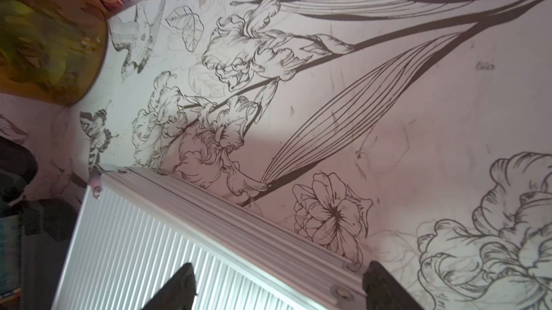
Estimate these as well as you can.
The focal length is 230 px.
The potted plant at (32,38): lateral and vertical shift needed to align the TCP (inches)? left by 11.2 and up by 3.0
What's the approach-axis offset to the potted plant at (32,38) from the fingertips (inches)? 8.6
